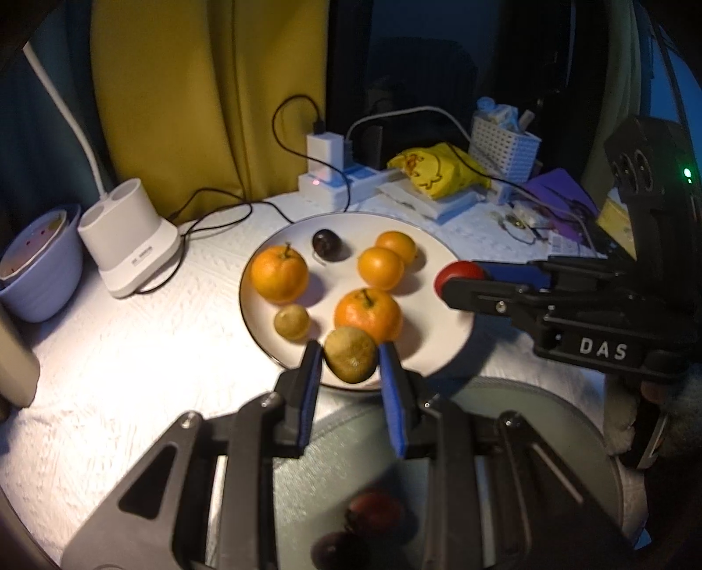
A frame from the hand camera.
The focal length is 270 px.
Could you check if the spot at pixel (369,280) is closer to the camera than 490 millimeters? (Y/N)
Y
If you measured straight from the spot at pixel (353,258) to the spot at pixel (406,97) with a ruler, what would you get? Reply in plain English.
As the crow flies, the spot at pixel (353,258) to the spot at pixel (406,97) is 346 millimeters.
If I'm looking through this camera, how far away is the spot at pixel (353,258)? Reply in plain English.
The depth of the spot at pixel (353,258) is 245 millimeters.
What depth would a depth sensor at the camera report for the spot at pixel (355,144)? Reply in plain English.
The distance from the camera to the spot at pixel (355,144) is 336 millimeters.
Can you tell me whether the spot at pixel (141,373) or the spot at pixel (406,97) is closer to the camera? Reply in plain English.
Comparing how far the spot at pixel (141,373) and the spot at pixel (406,97) are from the camera, the nearer is the spot at pixel (141,373).
What distance separates the spot at pixel (431,209) from the camera? Reply in plain English.
The distance from the camera to the spot at pixel (431,209) comes out to 299 millimeters.
Tell me how far into the scene the spot at pixel (418,85) sits, measured from the camera. Reply in plain English.
The spot at pixel (418,85) lies at roughly 383 millimeters from the camera.
